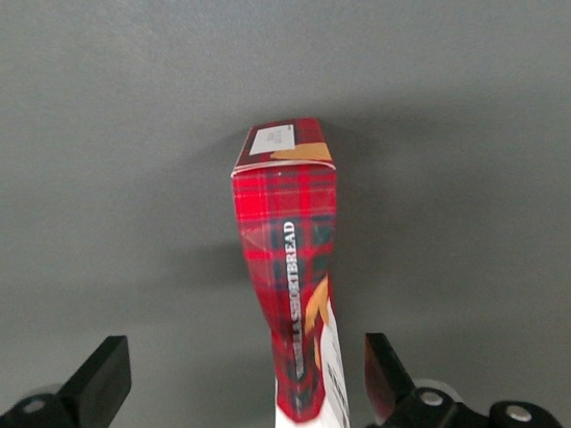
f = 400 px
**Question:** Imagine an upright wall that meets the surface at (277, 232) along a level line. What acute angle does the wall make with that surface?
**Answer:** Approx. 84 deg

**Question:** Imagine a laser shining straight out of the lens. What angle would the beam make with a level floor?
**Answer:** Approx. 68 deg

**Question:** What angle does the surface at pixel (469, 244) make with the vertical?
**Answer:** Approx. 90 deg

